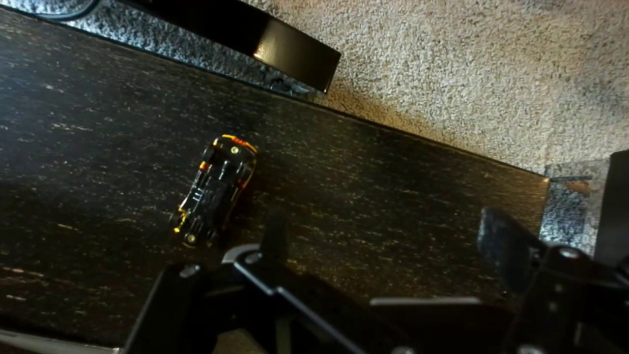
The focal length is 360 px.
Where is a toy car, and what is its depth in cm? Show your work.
Position in the image: (199, 218)
Endpoints: (186, 245), (240, 139)
Size in pixels = sqrt((240 - 186)**2 + (245 - 139)**2) = 119 px
Real size ~ 7.6 cm
Distance = focal length * real size / size in pixels = 360 * 7.6 / 119 = 23.0 cm
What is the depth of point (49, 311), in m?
0.220
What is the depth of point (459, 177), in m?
0.270
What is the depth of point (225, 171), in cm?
22.5
